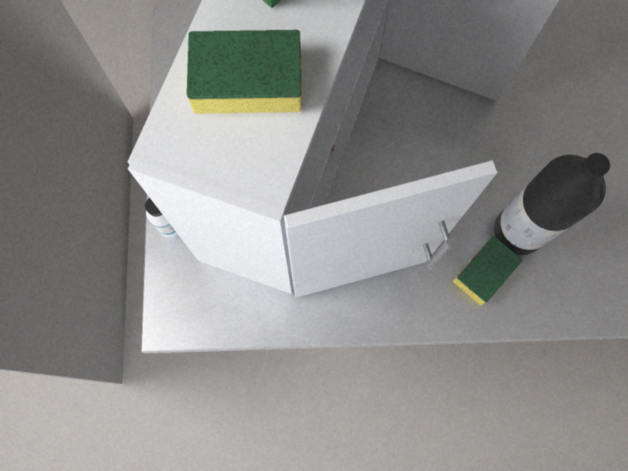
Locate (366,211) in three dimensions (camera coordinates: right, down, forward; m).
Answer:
(0.055, -0.025, 0.678)

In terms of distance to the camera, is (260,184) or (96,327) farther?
(96,327)

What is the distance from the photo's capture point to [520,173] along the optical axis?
3.721 ft

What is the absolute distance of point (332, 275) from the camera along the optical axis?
976mm

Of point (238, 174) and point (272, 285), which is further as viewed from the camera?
point (272, 285)

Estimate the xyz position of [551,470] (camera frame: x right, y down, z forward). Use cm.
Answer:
(69.4, 68.7, 190.8)

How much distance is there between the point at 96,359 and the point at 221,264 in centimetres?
85.3

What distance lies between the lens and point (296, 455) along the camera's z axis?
1.914 m

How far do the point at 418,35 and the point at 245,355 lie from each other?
3.959 feet

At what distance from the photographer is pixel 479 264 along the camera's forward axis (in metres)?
1.055

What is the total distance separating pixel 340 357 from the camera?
1.987m

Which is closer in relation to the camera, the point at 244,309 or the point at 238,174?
the point at 238,174

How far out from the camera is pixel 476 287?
1.046 m

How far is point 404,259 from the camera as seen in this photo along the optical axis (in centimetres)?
101.1

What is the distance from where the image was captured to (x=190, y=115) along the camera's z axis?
0.686 m

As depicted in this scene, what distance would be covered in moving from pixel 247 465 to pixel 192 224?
1281mm

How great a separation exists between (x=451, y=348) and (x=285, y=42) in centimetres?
150.7
